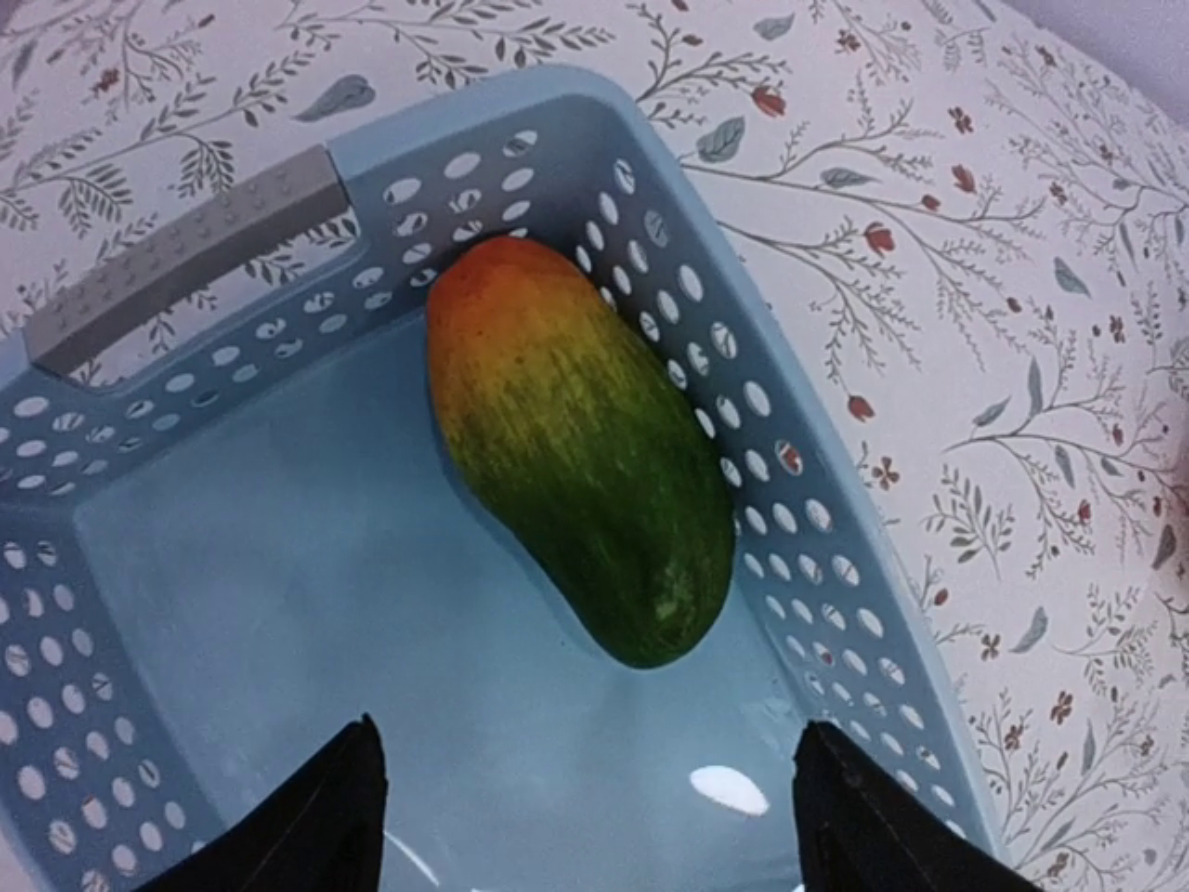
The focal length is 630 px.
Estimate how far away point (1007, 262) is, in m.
0.246
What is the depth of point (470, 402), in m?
0.147
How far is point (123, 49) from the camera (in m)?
0.191
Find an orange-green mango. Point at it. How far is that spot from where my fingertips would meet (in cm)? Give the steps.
Where the fingertips would meet: pixel (590, 758), depth ≈ 9.4 cm
Orange-green mango: pixel (576, 463), depth ≈ 14.3 cm
Forward = object depth − fingertip depth = 14.3 − 9.4 = 4.9 cm
Right of the fingertips ≈ -0.3 cm
Down from the fingertips ≈ -4.6 cm
Distance = √(forward² + right² + down²) = √(4.9² + (-0.3)² + (-4.6)²) = 6.7 cm
